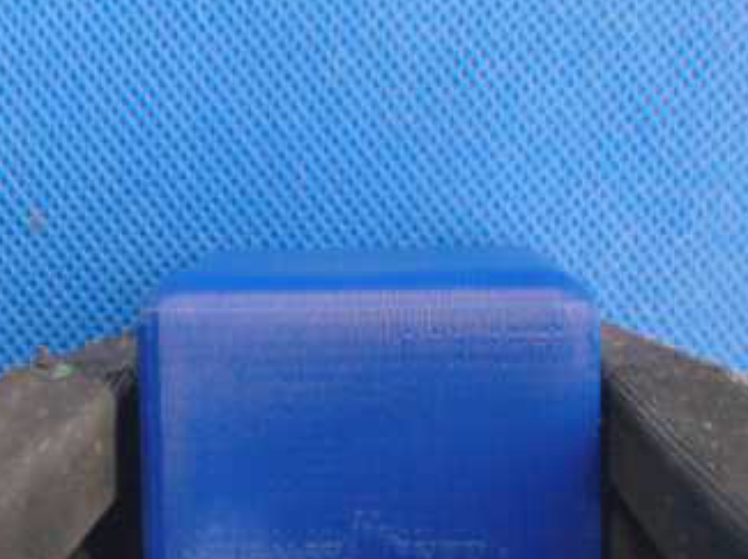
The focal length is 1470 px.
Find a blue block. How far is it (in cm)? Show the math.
Location: (371, 424)
Edge pixels: (144, 478), (597, 471)
Size in pixels = sqrt((597 - 144)^2 + (478 - 471)^2) = 453 px
Actual size: about 4.1 cm
Depth = focal length * actual size / size in pixels = 1470 * 4.1 / 453 = 13.3 cm
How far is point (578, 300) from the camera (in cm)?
13.1
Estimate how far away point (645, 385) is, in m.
0.134
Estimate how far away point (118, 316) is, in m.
0.174
